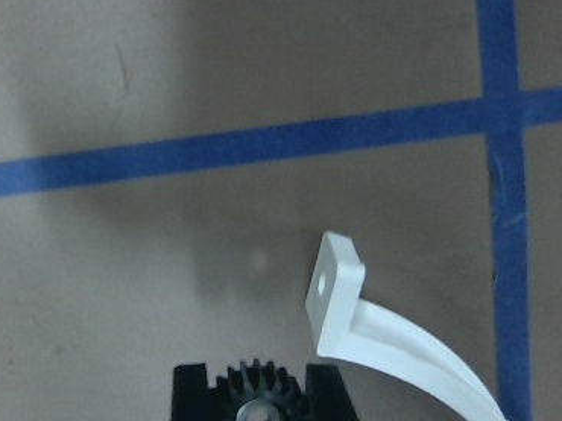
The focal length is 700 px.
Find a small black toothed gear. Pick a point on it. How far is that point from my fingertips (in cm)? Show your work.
Where the fingertips would meet: at (256, 409), depth ~ 16.0 cm
Small black toothed gear: at (263, 408), depth ~ 14.3 cm
Ahead = object depth - fingertip depth = 14.3 - 16.0 = -1.7 cm
Right of the fingertips ~ 0.0 cm
Down from the fingertips ~ -0.6 cm
Total distance = sqrt(ahead**2 + right**2 + down**2) = sqrt((-1.7)**2 + 0.0**2 + (-0.6)**2) = 1.8 cm
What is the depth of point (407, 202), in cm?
19.8
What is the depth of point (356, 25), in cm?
18.6
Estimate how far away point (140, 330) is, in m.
0.21
